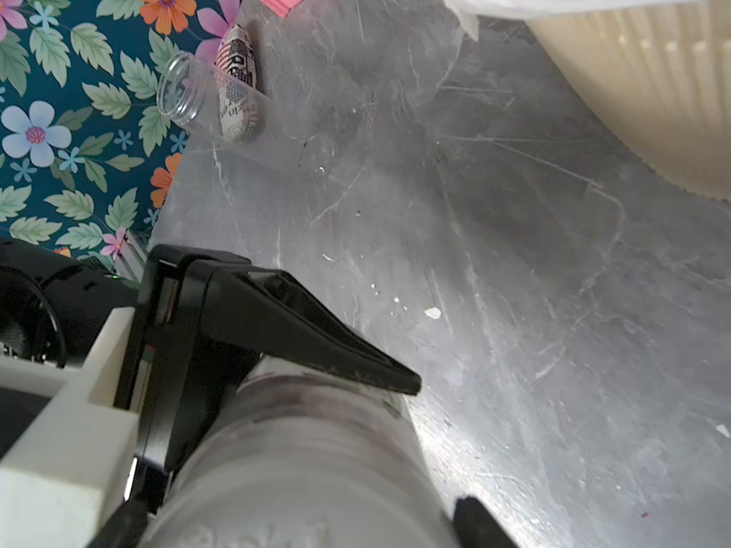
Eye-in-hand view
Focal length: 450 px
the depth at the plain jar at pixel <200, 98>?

343 mm

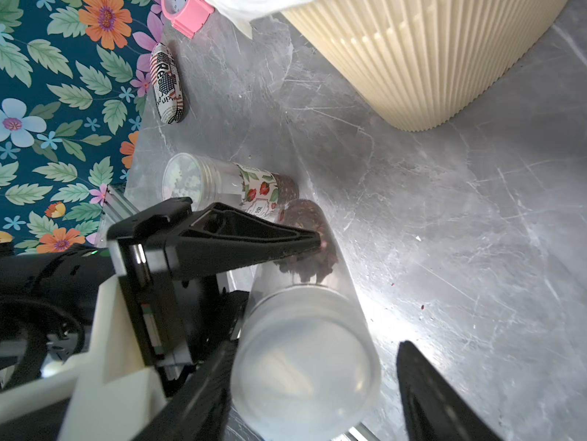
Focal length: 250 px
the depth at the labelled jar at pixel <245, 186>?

275 mm

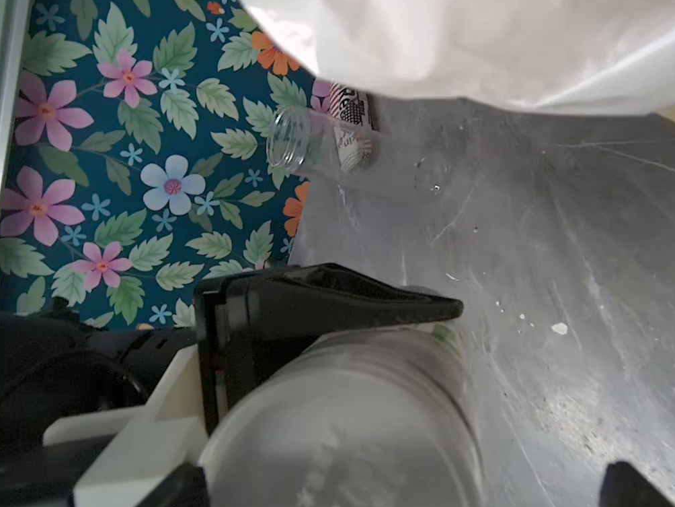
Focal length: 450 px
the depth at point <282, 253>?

842 mm

